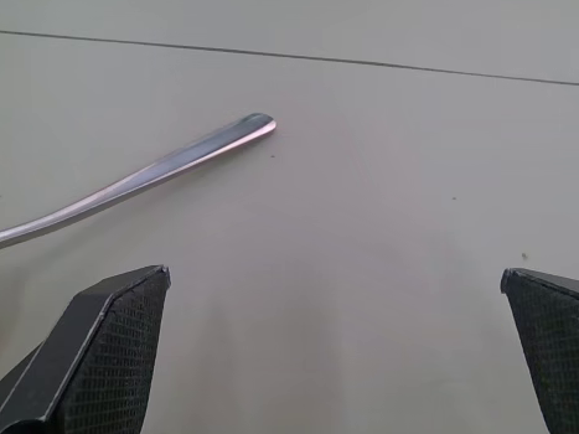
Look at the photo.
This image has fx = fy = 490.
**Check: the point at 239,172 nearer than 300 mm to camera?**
yes

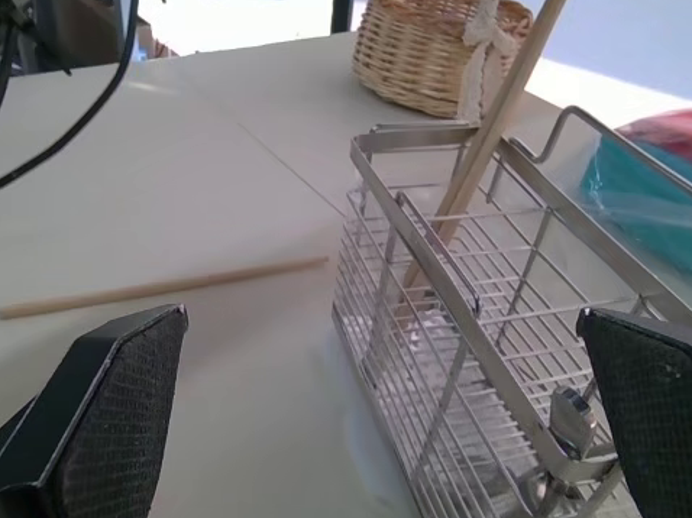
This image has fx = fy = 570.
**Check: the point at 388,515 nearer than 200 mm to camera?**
no

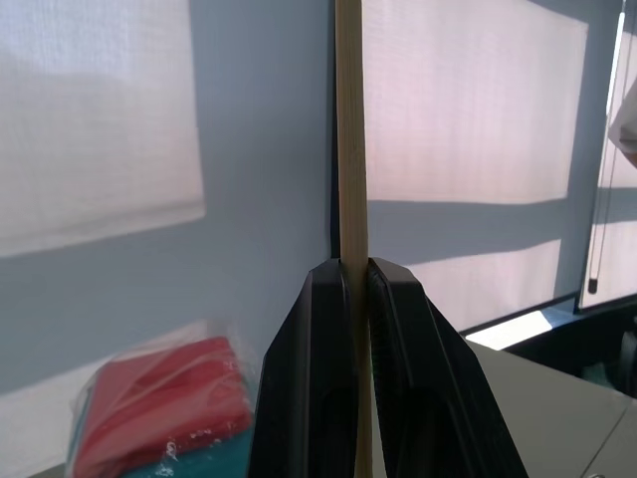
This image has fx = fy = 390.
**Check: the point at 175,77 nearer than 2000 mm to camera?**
yes

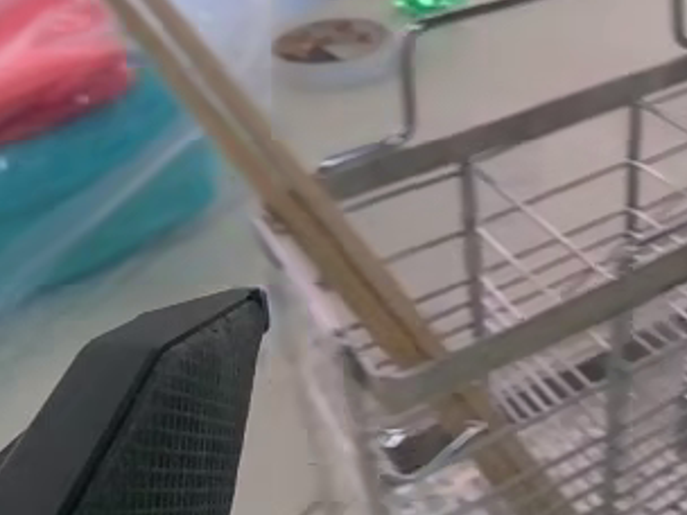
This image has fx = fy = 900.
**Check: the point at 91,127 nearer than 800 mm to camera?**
yes

